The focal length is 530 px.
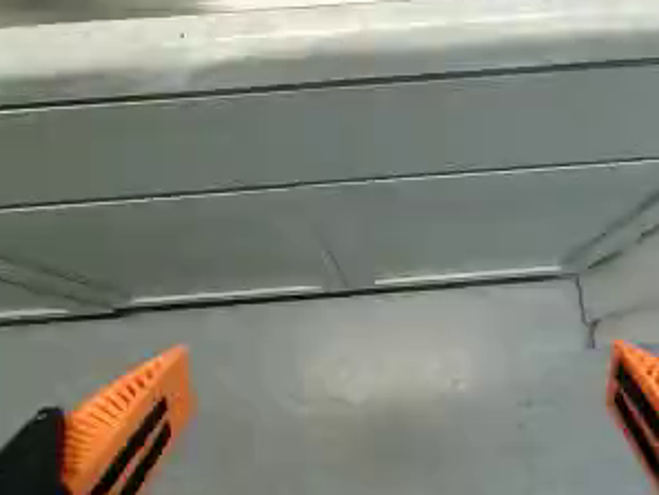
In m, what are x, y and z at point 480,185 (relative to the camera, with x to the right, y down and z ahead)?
(0.153, -0.063, 0.520)

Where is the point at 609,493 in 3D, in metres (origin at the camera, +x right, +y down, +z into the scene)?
(0.555, 0.490, 0.999)

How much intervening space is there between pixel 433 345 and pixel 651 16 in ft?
2.972

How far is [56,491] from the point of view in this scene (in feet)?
0.404

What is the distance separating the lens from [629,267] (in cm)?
85.3

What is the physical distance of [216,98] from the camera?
1.129 feet

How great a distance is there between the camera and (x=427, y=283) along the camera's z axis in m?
1.098

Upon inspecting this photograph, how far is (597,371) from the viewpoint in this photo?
1.060m

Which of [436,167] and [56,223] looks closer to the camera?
[436,167]

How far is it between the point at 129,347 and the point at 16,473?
1.133 m

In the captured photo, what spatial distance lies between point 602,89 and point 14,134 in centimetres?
39.9

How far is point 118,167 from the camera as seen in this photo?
0.446 m

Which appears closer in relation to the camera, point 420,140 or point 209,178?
point 420,140

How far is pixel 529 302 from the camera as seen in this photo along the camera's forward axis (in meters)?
1.112

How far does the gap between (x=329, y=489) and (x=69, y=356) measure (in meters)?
0.613

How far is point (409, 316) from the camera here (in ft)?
3.731

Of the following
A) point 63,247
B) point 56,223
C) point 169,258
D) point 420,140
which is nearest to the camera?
point 420,140

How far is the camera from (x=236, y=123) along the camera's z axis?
378 millimetres

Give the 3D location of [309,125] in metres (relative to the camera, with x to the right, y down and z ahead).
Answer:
(-0.013, -0.088, 0.384)

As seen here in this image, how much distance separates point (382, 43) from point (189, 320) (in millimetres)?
987

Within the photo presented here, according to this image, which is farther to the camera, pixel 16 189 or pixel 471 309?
pixel 471 309

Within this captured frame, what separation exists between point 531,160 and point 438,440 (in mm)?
766

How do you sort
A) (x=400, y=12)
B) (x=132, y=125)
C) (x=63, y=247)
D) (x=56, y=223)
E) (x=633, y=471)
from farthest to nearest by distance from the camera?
(x=633, y=471), (x=63, y=247), (x=56, y=223), (x=132, y=125), (x=400, y=12)
